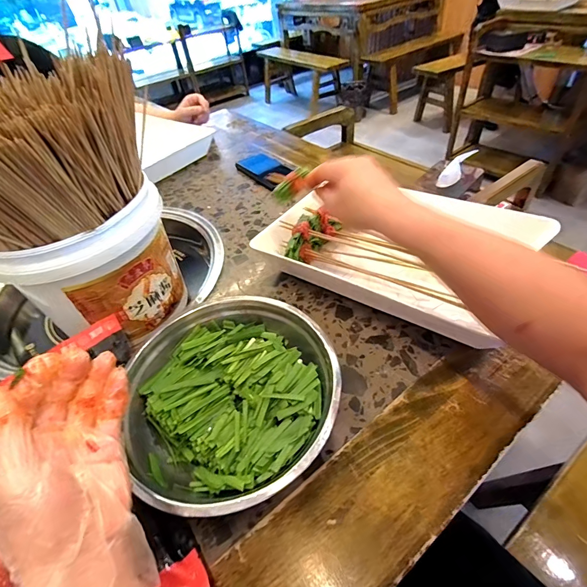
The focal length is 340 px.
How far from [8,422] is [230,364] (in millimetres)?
200

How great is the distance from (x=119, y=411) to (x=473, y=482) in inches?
11.78

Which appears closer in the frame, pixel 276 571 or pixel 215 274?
pixel 276 571

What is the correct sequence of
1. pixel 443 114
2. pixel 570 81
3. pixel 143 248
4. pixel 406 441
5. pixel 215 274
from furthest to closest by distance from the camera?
pixel 443 114 → pixel 570 81 → pixel 215 274 → pixel 143 248 → pixel 406 441

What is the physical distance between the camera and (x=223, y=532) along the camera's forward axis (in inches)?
11.26

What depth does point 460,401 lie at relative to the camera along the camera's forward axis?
13.56 inches

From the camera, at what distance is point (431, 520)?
0.275m

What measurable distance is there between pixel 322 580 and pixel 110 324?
338 millimetres

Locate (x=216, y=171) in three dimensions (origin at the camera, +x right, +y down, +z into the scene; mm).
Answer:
(-170, -270, 750)

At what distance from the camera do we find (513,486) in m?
0.737

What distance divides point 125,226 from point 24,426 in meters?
0.250

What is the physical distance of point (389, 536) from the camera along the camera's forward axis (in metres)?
0.271

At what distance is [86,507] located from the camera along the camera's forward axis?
19.2 centimetres

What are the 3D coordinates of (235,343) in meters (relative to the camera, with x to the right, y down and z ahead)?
(-0.065, 0.057, 0.383)

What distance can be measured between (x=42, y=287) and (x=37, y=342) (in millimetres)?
226

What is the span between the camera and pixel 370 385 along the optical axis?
1.213 ft

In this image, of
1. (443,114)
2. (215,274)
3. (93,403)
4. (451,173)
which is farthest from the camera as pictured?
(443,114)

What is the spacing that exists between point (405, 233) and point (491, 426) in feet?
0.661

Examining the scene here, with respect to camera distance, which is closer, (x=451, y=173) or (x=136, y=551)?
(x=136, y=551)

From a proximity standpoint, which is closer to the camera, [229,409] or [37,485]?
[37,485]

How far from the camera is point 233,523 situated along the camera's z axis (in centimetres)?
29.0

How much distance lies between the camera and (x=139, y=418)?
337 millimetres

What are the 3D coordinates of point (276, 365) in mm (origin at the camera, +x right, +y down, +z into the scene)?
(-18, 75, 358)
